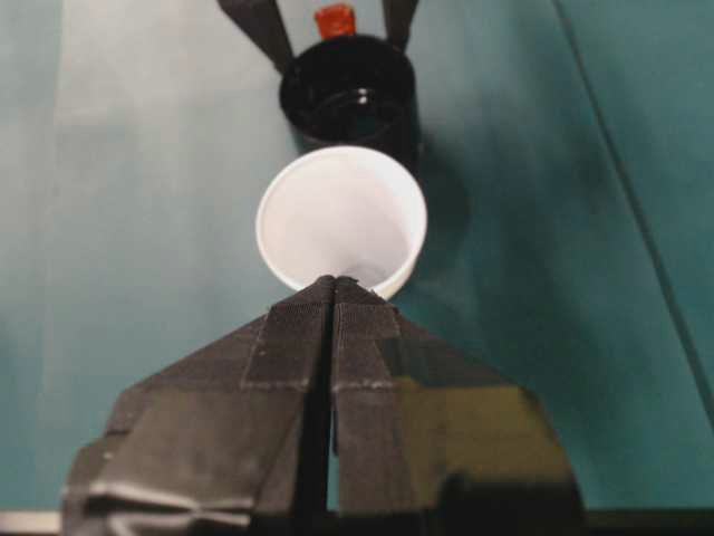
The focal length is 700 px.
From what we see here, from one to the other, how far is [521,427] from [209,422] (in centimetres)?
2.8

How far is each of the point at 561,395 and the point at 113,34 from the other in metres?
0.389

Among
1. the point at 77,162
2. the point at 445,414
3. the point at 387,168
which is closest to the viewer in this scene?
the point at 445,414

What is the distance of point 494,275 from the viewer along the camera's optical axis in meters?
0.373

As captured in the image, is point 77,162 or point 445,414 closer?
point 445,414

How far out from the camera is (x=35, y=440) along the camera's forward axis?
36.7cm

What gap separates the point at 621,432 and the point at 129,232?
0.966 ft

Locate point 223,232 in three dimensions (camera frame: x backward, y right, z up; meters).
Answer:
(-0.405, -0.085, 0.039)

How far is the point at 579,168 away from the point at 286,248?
17.3cm

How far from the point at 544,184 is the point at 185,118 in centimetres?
22.8

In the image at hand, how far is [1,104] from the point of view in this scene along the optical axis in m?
0.472

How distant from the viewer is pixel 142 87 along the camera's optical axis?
18.17 inches

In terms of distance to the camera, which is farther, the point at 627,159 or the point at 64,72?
the point at 64,72

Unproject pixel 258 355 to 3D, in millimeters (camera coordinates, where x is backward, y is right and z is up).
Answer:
(-80, -13, -6)

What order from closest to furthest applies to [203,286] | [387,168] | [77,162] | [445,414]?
[445,414] < [387,168] < [203,286] < [77,162]

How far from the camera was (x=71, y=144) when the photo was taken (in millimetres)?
449

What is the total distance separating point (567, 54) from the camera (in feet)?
1.406

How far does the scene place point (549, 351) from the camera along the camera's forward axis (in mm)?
352

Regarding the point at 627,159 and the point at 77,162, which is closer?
the point at 627,159

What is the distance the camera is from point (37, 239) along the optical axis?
1.381 ft

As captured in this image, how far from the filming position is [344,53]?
1.240ft

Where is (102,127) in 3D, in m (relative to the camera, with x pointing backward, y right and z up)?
(-0.451, -0.175, 0.113)

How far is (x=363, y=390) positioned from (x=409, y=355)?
0.42 inches
